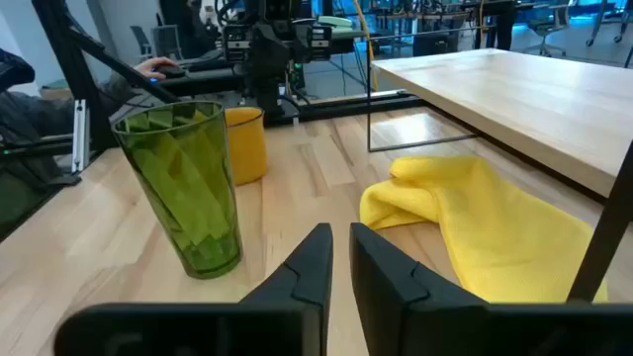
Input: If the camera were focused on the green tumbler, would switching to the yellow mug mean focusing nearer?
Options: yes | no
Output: no
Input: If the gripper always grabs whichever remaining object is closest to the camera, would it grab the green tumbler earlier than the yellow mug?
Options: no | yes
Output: yes
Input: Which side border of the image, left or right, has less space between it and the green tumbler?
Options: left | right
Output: left
